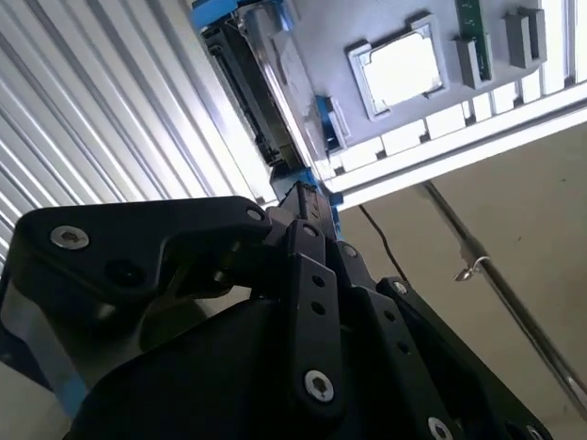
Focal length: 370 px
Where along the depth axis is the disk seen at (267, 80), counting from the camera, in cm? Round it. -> 15 cm
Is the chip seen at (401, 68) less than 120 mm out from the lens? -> No
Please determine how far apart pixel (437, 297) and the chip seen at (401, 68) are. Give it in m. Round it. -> 1.36 m
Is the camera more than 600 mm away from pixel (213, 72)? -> No
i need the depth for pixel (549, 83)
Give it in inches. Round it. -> 12 in
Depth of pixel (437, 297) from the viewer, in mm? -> 1475 mm
